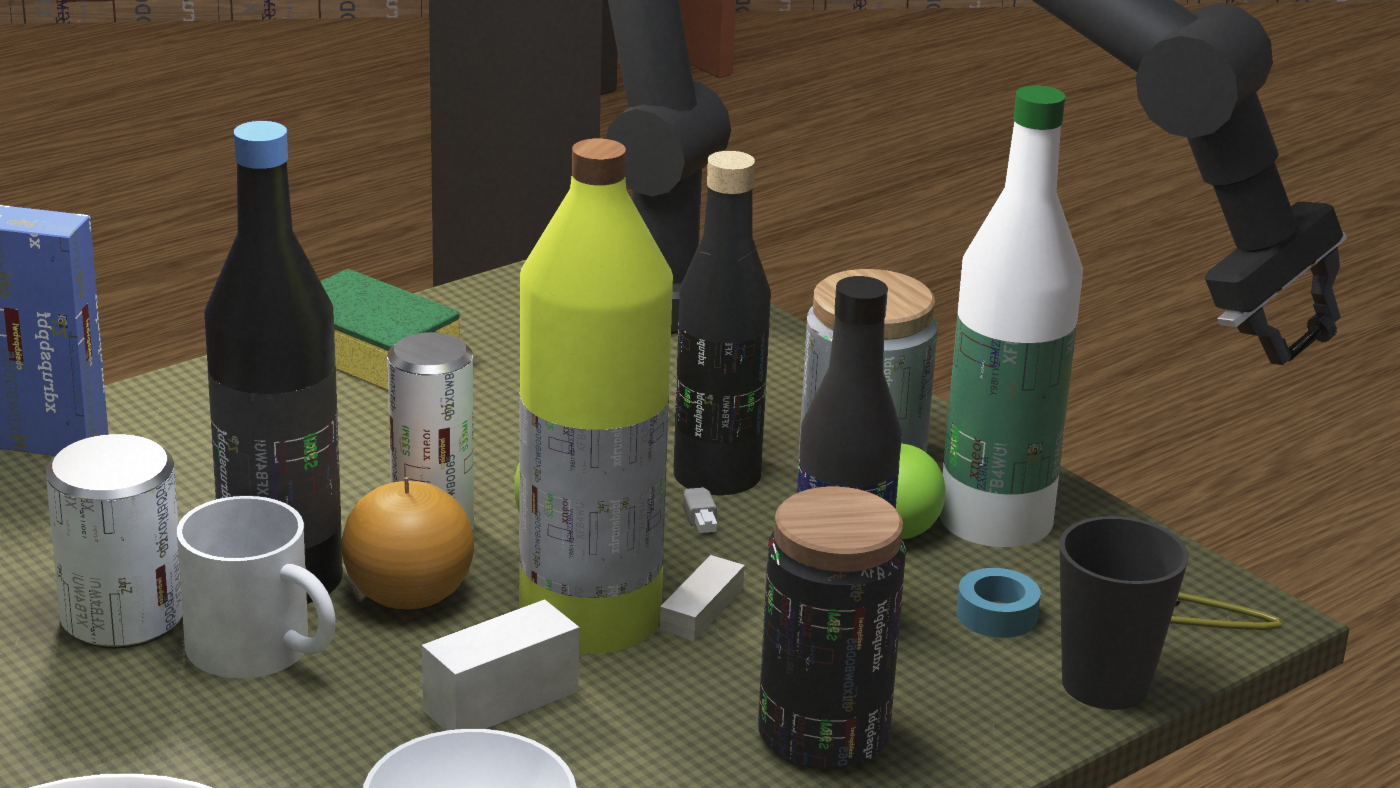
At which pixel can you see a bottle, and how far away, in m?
(723, 341), 1.659 m

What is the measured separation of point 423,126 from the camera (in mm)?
4422

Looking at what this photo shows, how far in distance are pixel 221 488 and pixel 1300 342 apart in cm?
71.3

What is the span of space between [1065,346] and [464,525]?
394 mm

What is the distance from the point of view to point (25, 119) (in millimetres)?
4386

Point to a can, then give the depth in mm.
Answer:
(115, 540), 1490 mm

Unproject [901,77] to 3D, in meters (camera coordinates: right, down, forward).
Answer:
(0.372, -0.584, 4.712)

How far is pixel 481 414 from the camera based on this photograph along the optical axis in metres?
1.801

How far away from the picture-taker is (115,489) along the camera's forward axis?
1.479 metres

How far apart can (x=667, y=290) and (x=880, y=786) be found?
1.002 ft

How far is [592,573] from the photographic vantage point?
151.6 cm

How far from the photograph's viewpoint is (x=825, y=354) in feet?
5.529

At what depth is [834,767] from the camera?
144.2 centimetres

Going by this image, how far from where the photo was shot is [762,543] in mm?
1662

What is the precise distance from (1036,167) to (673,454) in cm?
34.8

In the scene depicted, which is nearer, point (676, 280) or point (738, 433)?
point (738, 433)

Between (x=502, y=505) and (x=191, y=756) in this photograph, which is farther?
(x=502, y=505)

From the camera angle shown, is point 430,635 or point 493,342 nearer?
point 430,635

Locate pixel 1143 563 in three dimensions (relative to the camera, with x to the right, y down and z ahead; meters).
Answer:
(0.265, 0.101, 1.523)
